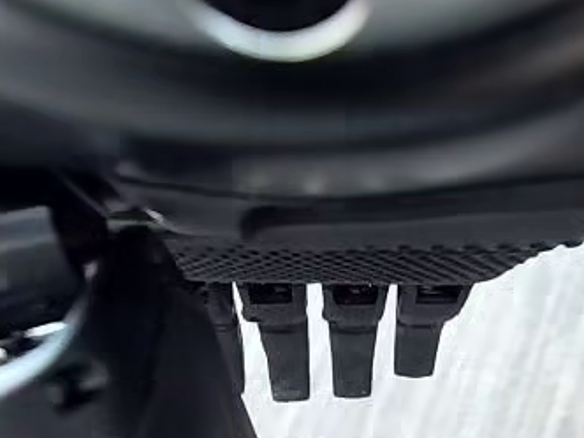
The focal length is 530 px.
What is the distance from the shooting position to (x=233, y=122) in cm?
5.6

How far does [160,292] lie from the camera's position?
6.0cm

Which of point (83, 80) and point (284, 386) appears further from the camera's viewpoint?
point (284, 386)

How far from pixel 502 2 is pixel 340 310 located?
0.290 feet

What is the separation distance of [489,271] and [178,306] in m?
0.06

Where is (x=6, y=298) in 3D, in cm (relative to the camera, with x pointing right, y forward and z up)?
(-2.8, 5.6, -0.8)

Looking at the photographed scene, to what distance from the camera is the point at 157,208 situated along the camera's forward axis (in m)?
0.06

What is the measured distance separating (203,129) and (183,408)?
0.03 m

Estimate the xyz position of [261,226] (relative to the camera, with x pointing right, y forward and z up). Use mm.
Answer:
(-4, 64, -1)

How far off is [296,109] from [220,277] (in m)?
0.04

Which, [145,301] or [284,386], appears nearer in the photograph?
[145,301]

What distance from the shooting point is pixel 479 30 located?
5.2cm

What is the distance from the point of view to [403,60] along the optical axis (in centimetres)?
5.4

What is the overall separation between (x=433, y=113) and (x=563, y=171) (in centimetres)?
1.7

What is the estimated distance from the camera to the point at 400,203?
0.06m

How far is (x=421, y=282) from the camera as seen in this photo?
0.331 ft

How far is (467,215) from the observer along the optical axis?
0.07 metres

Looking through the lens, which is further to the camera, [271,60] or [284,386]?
[284,386]

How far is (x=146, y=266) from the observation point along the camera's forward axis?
0.200 ft

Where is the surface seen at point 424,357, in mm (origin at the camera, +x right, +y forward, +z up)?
(42, 158, -43)

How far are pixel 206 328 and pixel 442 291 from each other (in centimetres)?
8.0
